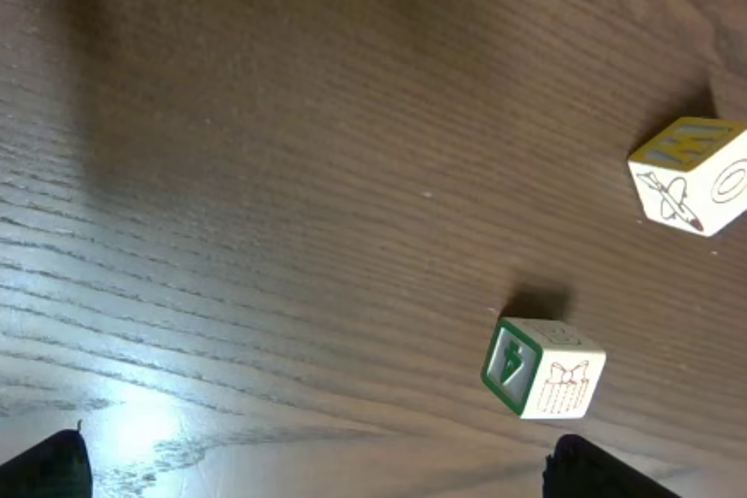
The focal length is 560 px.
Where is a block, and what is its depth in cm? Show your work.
Pixel: (696, 168)
Edges: (666, 128), (733, 217)
Size in pixels = √((733 - 666)² + (217 - 128)²) = 111 px
Real size ≈ 4.2 cm
Distance = focal length × real size / size in pixels = 560 × 4.2 / 111 = 21.2 cm
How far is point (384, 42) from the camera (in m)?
0.177
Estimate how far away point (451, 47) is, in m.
0.184
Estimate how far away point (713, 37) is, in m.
0.213
